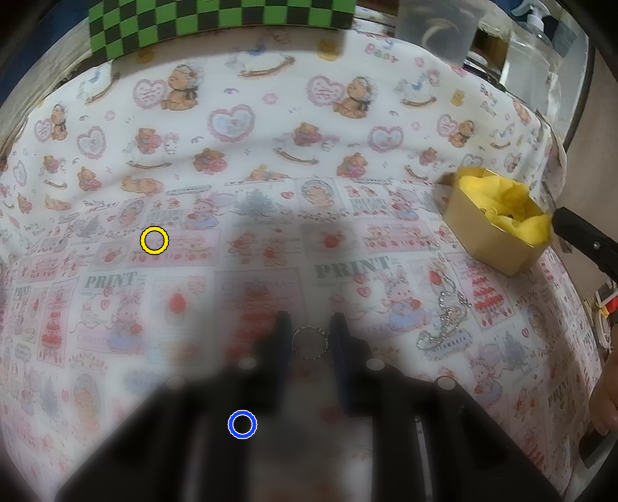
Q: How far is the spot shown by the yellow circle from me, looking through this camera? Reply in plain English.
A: Depth: 152 mm.
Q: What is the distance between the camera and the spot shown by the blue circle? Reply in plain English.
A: 50 mm from the camera.
